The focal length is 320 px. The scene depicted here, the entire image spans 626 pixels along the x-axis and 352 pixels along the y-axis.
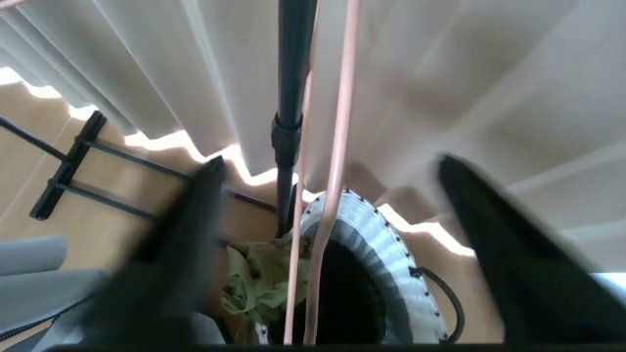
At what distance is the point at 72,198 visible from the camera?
38.38 inches

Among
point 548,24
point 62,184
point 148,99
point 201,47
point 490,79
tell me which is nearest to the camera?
point 548,24

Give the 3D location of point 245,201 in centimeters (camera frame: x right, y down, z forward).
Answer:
(-20.9, 7.9, 101.8)

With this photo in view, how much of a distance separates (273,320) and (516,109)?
52.4 cm

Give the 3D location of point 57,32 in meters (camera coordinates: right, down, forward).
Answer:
(-0.480, -0.274, 0.596)

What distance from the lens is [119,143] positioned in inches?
40.26

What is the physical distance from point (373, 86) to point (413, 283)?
0.384m

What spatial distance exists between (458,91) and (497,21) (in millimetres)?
136

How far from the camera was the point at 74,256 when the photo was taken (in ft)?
3.075

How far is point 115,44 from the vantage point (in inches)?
23.26

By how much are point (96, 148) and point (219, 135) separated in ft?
1.421

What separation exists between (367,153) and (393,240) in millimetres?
220

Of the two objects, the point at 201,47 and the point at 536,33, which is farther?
the point at 201,47

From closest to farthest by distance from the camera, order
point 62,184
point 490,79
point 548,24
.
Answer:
point 548,24, point 490,79, point 62,184

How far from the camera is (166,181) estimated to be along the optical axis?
3.315ft

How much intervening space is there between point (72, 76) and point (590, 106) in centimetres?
100.4

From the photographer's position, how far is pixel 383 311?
2.811 ft

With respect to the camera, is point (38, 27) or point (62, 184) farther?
point (62, 184)

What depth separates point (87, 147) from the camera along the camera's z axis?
1013 mm

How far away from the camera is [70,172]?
3.247ft

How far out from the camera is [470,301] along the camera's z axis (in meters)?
1.079

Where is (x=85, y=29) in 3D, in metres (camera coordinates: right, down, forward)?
(-0.398, -0.262, 0.557)
